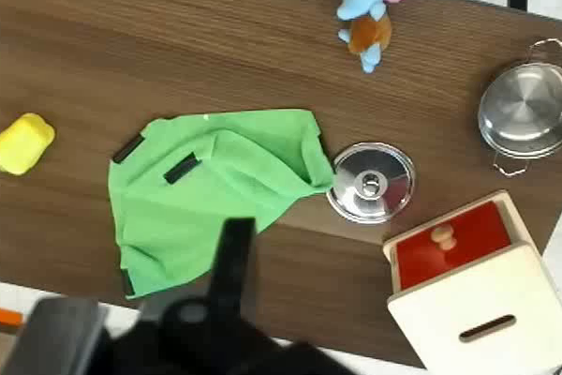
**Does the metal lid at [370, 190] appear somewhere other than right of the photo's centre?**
No

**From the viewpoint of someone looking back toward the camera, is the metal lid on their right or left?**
Left

